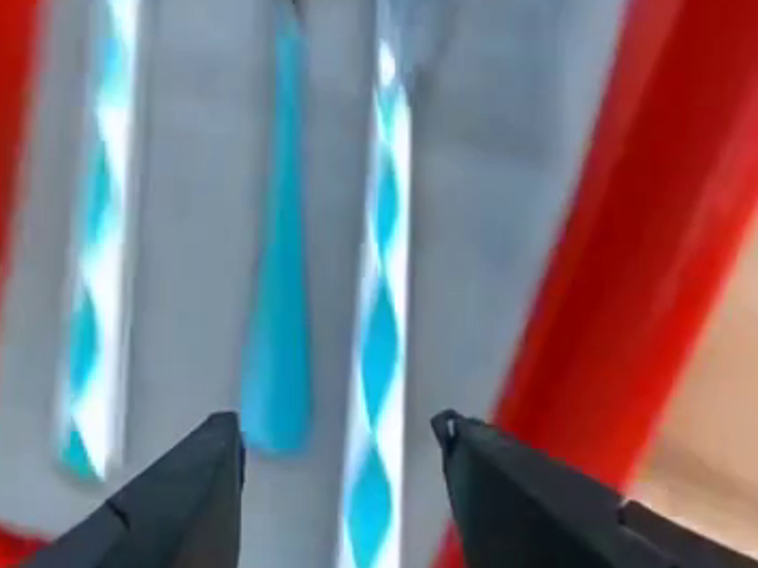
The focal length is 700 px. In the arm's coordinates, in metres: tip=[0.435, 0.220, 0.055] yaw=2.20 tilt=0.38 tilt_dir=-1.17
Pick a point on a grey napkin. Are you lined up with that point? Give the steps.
Grey napkin: at (490, 171)
Going straight down, the gripper lands at: (415, 348)
Offset right in the picture ≈ 0.013 m
Offset up in the picture ≈ 0.039 m
Picture right, in the arm's axes = (cos(yaw), sin(yaw)) = (cos(2.20), sin(2.20)) = (-0.589, 0.808)
Picture up, in the arm's axes = (-sin(yaw), cos(yaw)) = (-0.808, -0.589)
Move = offset right × picture right + offset up × picture up = 0.013 × (-0.589, 0.808) + 0.039 × (-0.808, -0.589) = (-0.039, -0.012) m
Target = tip + move = (0.435, 0.220) + (-0.039, -0.012) = (0.396, 0.208) m
Length of the move = √((-0.039)² + (-0.012)²) = 0.041 m
Lined up (within 0.02 m)? 0.041 ≥ 0.02, so no
